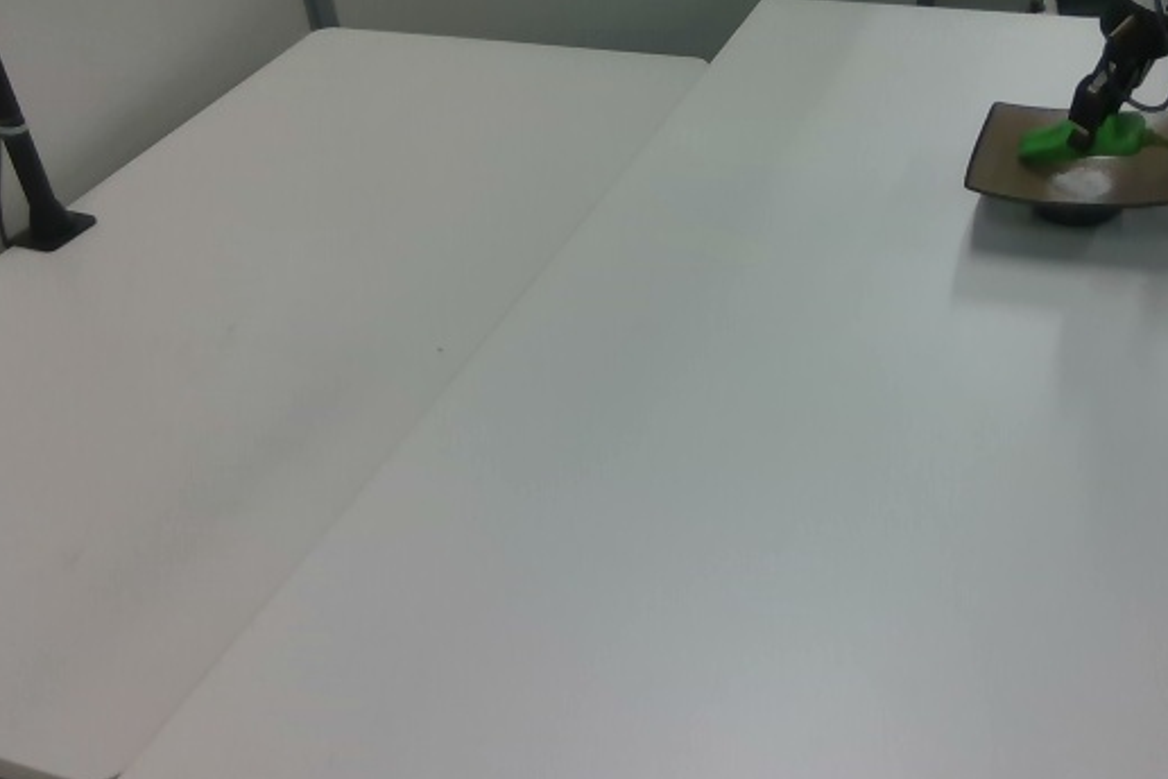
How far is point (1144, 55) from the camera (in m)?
1.25
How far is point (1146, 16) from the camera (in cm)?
121.8
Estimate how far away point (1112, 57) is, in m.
1.26
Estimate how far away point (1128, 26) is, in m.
1.23
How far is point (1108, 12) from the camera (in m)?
1.25
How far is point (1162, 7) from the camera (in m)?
1.20
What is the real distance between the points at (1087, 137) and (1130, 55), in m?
0.11
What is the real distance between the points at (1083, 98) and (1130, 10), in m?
0.09
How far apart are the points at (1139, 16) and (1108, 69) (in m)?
0.06
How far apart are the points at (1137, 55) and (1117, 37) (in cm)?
2.5
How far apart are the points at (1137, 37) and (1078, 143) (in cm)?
14.0
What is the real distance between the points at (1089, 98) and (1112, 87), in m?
0.03
